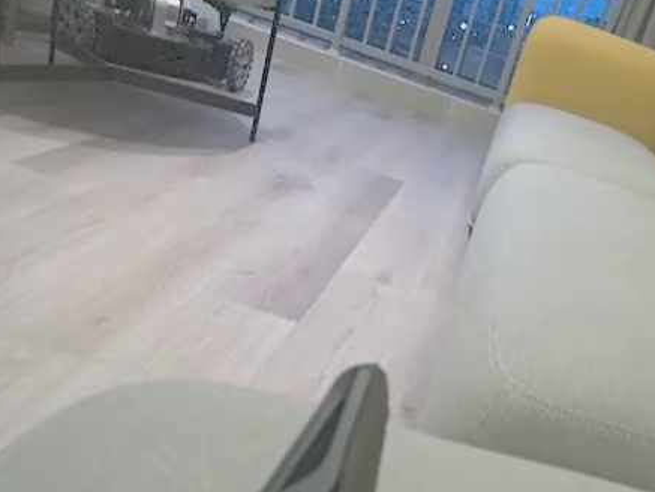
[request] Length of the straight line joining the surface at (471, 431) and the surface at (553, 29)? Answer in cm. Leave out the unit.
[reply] 225
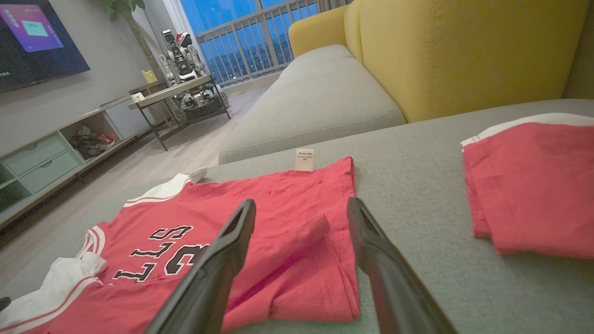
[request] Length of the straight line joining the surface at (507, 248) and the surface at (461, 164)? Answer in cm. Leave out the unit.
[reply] 14
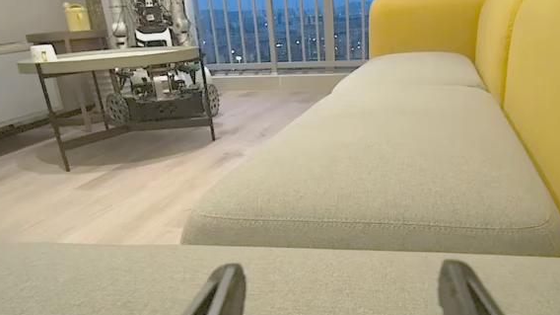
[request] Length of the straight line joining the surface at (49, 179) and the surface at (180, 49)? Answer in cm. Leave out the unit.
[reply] 78
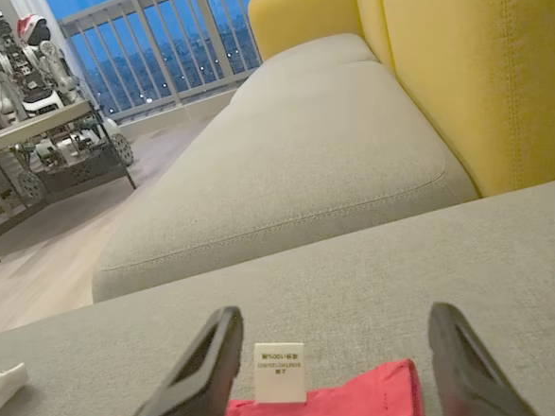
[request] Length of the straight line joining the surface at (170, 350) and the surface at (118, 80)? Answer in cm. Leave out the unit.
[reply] 372
